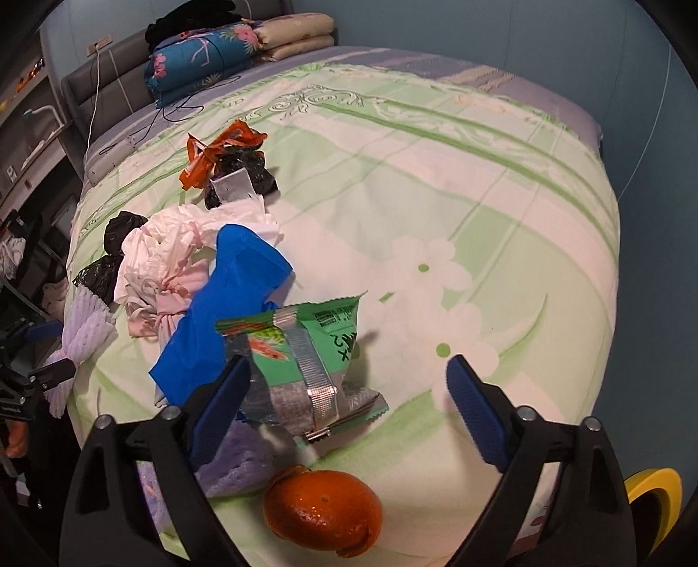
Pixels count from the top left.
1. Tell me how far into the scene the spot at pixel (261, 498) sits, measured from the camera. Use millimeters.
112 millimeters
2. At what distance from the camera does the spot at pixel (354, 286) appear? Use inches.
7.6 inches
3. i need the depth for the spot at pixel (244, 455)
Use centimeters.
10.7 centimeters
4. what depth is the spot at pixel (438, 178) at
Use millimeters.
265 millimeters
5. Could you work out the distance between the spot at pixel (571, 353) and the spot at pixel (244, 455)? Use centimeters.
22.0 centimeters
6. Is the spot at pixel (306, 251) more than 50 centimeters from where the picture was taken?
no
